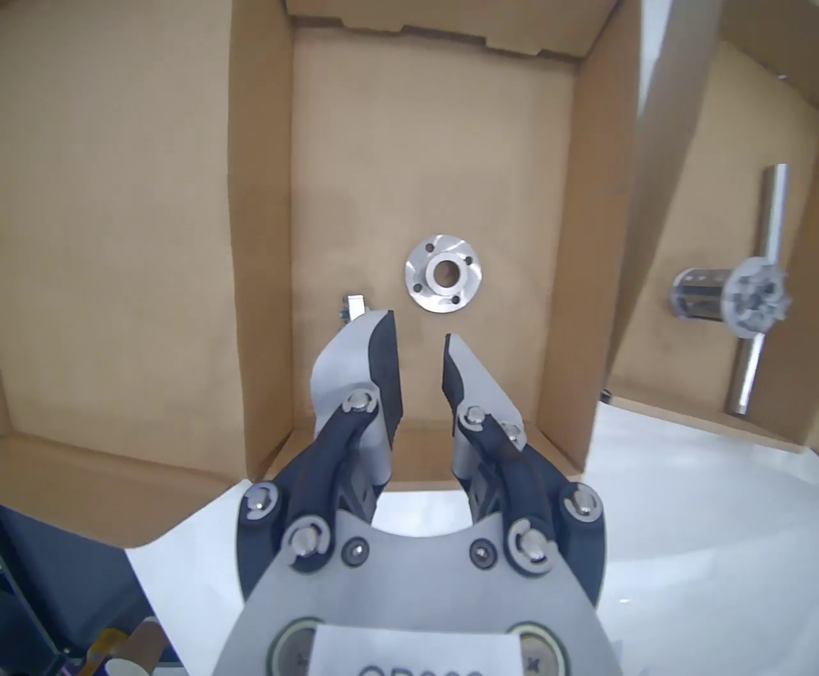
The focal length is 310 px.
For the round grey cast hub near (442,273), the width is 2 inches.
